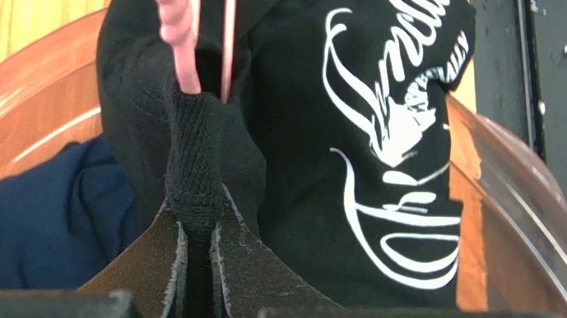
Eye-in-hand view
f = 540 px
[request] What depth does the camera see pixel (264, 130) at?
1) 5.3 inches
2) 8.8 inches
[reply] 2) 8.8 inches
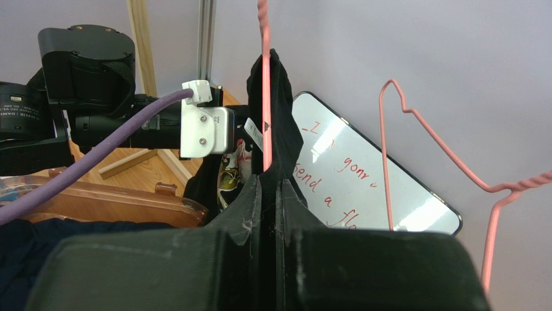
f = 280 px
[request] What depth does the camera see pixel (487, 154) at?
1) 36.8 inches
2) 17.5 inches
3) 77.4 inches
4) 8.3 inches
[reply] 2) 17.5 inches
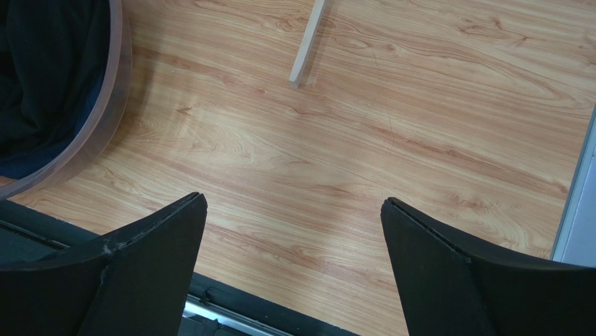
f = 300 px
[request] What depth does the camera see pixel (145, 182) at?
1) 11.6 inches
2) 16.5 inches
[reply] 2) 16.5 inches
